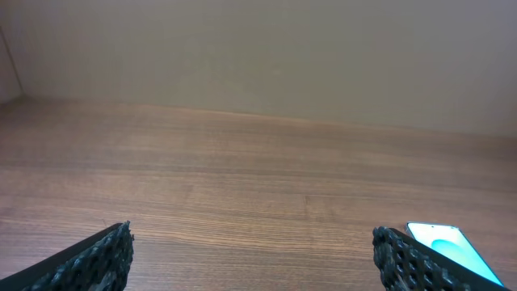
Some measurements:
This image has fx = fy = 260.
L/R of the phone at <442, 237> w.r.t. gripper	right
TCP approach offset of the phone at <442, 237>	17.3 cm
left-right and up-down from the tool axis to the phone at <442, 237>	23.2 cm right, 17.5 cm down
